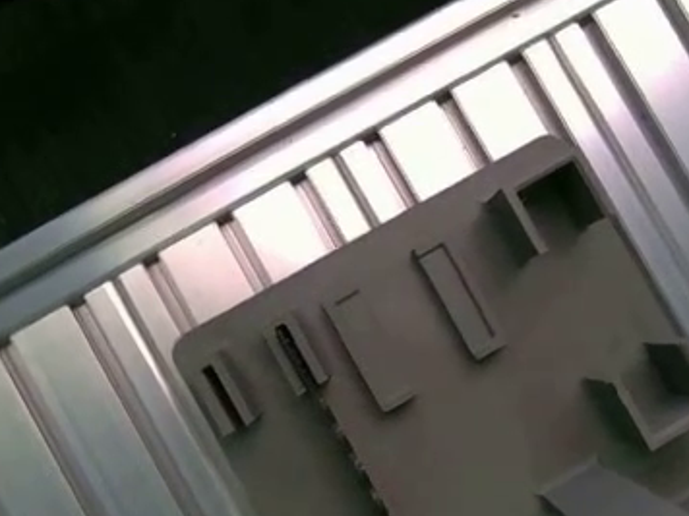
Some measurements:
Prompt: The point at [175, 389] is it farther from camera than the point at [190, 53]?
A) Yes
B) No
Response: B

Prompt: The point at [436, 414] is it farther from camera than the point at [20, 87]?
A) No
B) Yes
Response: A

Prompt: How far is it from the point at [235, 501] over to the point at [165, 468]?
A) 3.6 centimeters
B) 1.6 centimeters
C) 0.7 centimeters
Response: A

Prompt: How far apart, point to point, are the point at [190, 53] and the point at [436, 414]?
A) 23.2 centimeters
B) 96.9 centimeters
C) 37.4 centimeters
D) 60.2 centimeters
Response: B

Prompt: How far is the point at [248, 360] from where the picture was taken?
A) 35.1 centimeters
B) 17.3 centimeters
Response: A

